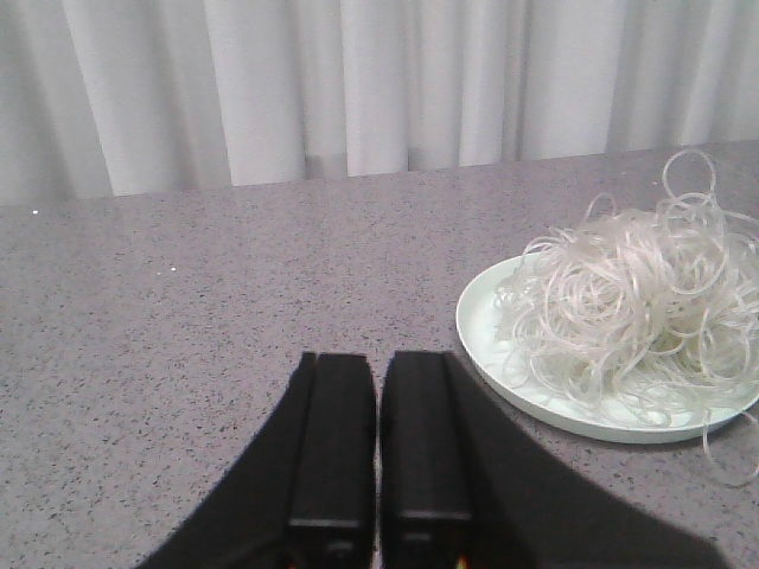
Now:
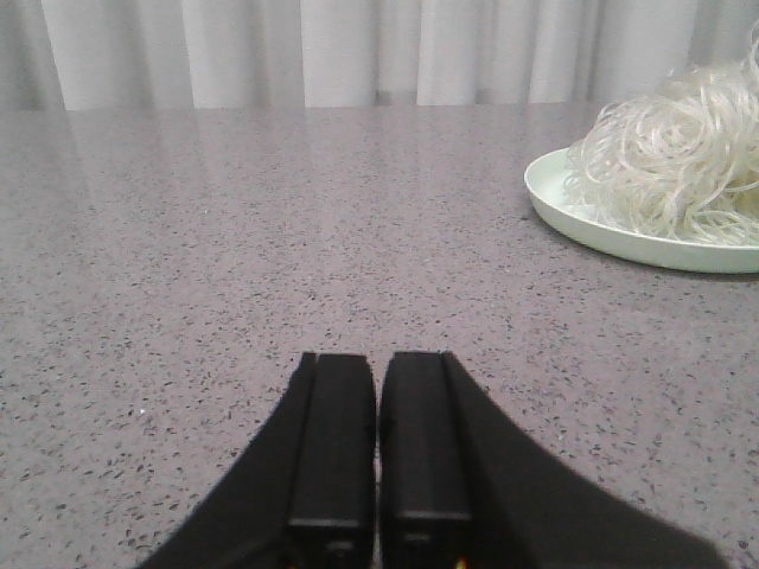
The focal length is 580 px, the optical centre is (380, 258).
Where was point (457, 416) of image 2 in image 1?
on the gripper
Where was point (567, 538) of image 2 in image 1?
on the gripper
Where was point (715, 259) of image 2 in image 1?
[640, 437]
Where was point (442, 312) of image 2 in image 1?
hidden
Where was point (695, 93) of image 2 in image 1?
[612, 253]
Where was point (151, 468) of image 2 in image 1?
out of view
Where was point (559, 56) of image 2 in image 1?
[486, 118]
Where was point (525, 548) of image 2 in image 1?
on the gripper
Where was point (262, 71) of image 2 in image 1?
[184, 147]
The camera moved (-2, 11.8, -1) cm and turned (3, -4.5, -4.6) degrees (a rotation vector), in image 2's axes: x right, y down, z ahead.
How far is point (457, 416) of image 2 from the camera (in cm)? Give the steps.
Match in image 1: it moves with the camera, so can't triangulate
Depth by eye ≈ 9.2 cm
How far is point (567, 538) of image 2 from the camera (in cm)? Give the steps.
Match in image 1: it moves with the camera, so can't triangulate
Depth by eye ≈ 6.0 cm
